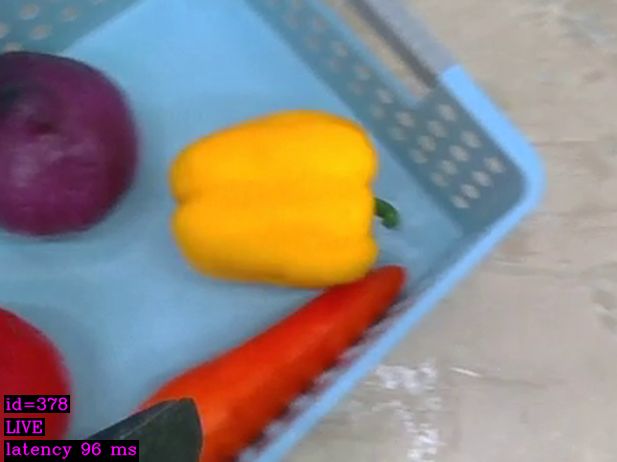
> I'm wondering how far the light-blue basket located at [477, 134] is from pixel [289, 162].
7.8 cm
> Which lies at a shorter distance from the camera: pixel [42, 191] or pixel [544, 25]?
pixel [42, 191]
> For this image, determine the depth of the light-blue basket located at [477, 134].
30.9 cm
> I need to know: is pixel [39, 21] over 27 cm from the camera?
yes
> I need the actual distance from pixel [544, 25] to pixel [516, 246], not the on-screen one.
13.0 cm
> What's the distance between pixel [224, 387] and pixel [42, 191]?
10.2 cm
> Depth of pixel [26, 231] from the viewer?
32.3 cm
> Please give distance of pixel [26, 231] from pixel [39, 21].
9.5 cm
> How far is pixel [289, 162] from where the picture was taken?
30.5 cm
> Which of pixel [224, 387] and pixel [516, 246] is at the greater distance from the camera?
pixel [516, 246]
